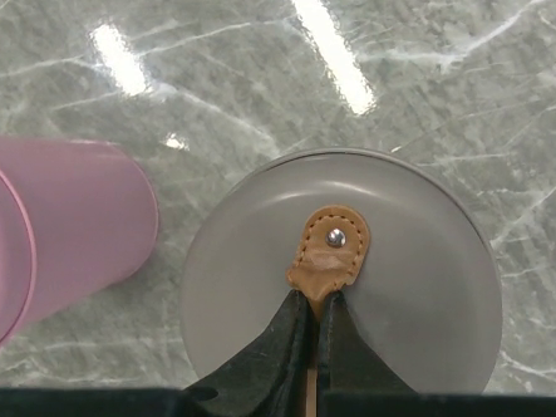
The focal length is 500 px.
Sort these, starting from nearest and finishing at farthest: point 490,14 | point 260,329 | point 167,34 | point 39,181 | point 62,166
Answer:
point 260,329
point 39,181
point 62,166
point 490,14
point 167,34

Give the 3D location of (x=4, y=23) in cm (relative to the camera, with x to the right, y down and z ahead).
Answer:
(-18.6, -12.6, 36.7)

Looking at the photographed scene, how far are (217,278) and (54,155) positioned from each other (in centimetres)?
16.7

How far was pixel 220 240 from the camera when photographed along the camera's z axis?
158 millimetres

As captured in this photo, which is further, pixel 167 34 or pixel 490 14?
pixel 167 34

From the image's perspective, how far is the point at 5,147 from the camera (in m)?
0.247

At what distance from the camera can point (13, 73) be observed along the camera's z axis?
1.214 ft

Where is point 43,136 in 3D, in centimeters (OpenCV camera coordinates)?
(-16.5, -5.0, 37.1)

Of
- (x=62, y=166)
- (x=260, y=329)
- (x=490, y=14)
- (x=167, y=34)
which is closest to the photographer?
(x=260, y=329)

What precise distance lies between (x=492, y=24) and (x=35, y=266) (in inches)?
11.81

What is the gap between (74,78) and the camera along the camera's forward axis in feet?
1.193

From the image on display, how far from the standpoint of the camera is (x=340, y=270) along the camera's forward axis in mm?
138

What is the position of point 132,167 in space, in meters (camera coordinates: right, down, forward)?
(-0.099, -0.027, 0.353)

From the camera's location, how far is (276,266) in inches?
5.95

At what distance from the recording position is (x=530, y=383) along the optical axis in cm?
33.3

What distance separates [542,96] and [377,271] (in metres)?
0.247

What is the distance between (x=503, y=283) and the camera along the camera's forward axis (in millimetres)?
330

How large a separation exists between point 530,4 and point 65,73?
31.7 centimetres

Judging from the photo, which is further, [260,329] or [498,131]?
[498,131]

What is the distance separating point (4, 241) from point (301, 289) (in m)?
0.139

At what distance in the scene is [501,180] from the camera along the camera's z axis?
0.324m

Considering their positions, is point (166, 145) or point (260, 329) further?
point (166, 145)

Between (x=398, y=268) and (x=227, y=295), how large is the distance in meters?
0.055
